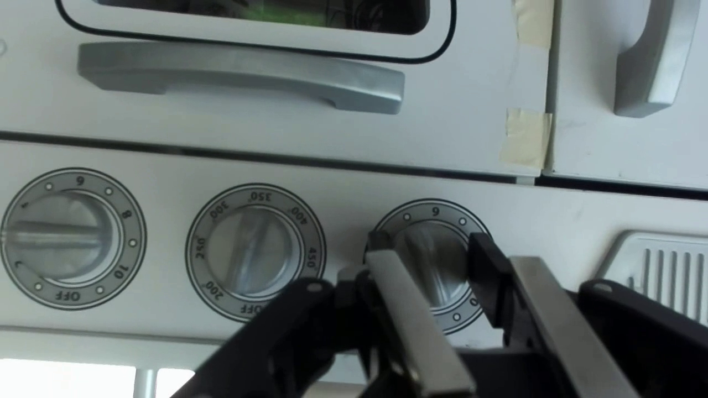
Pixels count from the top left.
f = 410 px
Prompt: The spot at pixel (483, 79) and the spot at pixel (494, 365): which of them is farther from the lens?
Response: spot at pixel (483, 79)

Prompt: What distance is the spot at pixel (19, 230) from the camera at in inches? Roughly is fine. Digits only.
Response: 6

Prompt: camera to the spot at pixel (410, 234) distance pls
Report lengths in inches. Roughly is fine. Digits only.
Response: 7

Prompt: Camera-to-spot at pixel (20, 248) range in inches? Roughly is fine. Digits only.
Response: 6

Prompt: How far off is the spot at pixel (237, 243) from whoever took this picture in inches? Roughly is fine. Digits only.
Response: 7

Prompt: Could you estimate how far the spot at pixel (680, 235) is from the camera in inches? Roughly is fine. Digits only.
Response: 7

